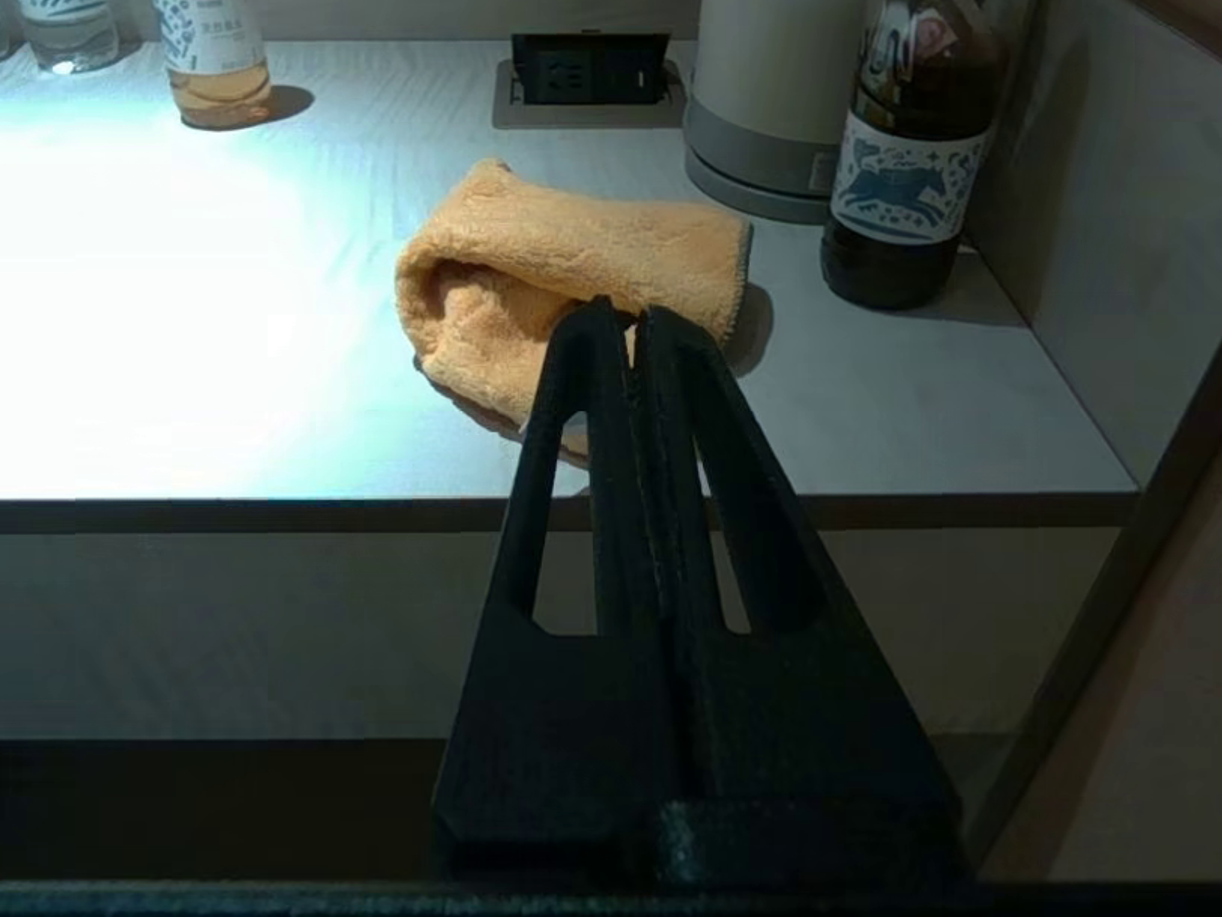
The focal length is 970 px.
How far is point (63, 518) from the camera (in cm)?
38.1
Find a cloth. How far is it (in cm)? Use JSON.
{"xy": [527, 249], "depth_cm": 42.2}
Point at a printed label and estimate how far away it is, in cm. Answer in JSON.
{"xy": [900, 191], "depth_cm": 43.7}
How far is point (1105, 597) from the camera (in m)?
0.430
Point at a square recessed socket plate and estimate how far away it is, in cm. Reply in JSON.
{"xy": [513, 116], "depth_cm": 67.2}
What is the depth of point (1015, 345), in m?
0.459
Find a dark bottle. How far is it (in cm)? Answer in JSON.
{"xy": [948, 18], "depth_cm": 40.0}
